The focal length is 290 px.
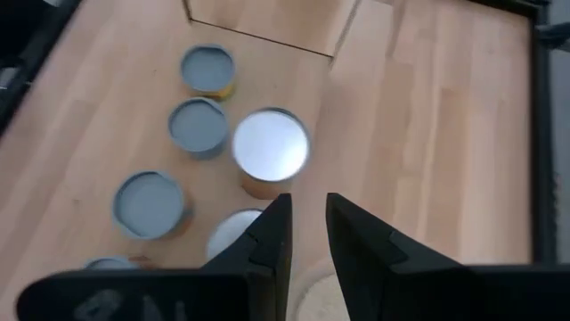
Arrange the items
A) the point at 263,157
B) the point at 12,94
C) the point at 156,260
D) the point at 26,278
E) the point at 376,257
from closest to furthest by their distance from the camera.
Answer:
the point at 376,257 < the point at 263,157 < the point at 156,260 < the point at 26,278 < the point at 12,94

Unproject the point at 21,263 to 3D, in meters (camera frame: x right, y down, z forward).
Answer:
(-0.304, 0.119, 0.326)

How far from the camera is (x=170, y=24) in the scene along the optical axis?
435mm

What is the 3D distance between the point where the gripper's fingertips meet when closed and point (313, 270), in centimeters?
27.4

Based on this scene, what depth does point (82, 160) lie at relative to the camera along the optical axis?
0.365 m

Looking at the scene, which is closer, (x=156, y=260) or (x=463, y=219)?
(x=156, y=260)

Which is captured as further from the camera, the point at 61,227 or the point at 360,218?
the point at 61,227

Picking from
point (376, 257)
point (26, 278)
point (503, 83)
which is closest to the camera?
point (376, 257)

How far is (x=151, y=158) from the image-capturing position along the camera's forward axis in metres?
0.332

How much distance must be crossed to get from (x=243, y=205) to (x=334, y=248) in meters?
0.240

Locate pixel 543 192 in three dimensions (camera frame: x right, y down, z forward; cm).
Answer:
(36.1, 4.6, 40.1)

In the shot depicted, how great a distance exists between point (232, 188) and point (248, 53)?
0.592 ft

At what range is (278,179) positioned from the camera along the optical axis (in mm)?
239

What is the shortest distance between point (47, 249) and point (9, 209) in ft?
0.228

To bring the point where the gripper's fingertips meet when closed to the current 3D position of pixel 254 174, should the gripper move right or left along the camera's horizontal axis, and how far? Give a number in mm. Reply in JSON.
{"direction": "left", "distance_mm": 38}

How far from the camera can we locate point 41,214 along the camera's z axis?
343mm

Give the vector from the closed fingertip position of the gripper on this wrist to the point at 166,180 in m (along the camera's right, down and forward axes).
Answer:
(-0.126, 0.001, 0.163)

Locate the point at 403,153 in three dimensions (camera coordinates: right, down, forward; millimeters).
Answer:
(165, -8, 412)

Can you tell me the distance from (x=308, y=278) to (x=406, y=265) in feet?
1.048

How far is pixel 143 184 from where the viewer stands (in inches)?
10.63

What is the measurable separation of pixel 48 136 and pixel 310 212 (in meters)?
0.355

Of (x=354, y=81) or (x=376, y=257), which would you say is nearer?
(x=376, y=257)

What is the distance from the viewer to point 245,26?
446 millimetres

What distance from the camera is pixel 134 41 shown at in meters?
0.422

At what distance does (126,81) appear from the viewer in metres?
0.402

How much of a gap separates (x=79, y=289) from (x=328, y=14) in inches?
20.08

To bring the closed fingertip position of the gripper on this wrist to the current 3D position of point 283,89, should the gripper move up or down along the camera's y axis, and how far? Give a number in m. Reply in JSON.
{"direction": "up", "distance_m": 0.108}
